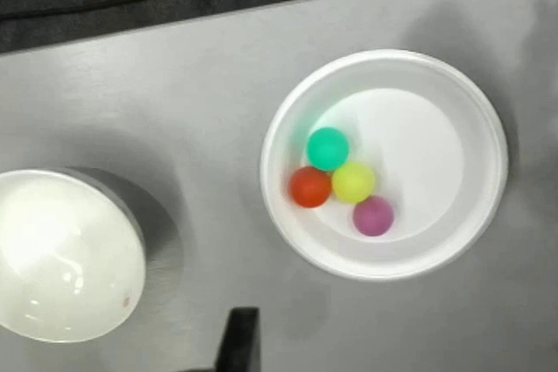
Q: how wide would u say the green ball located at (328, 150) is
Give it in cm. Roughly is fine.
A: 4
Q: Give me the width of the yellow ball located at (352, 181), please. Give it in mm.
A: 40
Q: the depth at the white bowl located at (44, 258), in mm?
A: 643
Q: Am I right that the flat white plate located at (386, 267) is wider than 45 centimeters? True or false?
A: False.
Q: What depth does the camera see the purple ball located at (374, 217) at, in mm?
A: 594
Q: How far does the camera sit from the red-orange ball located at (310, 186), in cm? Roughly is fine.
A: 58
